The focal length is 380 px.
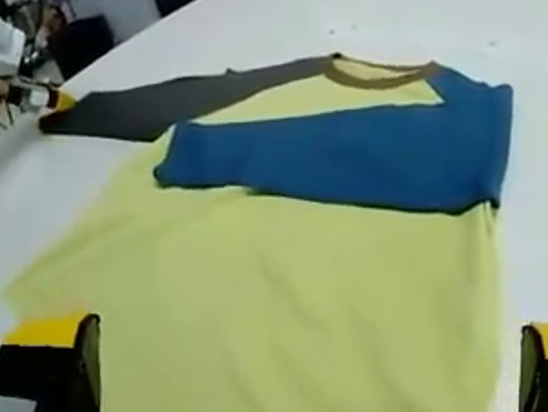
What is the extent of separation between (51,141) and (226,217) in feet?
1.148

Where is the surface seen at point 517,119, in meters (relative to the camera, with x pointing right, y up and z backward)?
(0.220, 0.072, -0.291)

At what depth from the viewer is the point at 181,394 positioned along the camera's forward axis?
202 millimetres

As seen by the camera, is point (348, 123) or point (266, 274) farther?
point (348, 123)

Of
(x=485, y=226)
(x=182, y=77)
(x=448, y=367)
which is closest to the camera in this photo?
(x=448, y=367)

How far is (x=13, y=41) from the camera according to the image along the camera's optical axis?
0.390 metres

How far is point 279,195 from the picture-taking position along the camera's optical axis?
0.297 meters

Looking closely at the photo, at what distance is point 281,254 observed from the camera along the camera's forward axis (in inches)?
10.18

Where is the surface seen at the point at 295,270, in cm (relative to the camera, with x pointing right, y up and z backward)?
(1.4, -4.2, -24.7)

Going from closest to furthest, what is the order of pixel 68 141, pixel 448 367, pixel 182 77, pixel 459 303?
1. pixel 448 367
2. pixel 459 303
3. pixel 68 141
4. pixel 182 77

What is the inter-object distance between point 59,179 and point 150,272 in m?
0.216

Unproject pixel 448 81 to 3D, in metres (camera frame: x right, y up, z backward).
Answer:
(0.178, 0.124, -0.348)

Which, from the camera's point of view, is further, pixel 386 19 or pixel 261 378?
pixel 386 19

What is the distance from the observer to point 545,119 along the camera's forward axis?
0.282 m

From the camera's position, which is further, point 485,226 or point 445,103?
point 445,103

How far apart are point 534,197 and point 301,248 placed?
17.2 centimetres

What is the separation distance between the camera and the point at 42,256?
311 millimetres

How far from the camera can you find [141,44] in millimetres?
686

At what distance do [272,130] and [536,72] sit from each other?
30.0 cm

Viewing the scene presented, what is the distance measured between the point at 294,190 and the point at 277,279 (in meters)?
0.077

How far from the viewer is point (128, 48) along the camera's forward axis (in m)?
0.692

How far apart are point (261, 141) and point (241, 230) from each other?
101 mm

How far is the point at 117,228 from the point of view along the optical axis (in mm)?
315
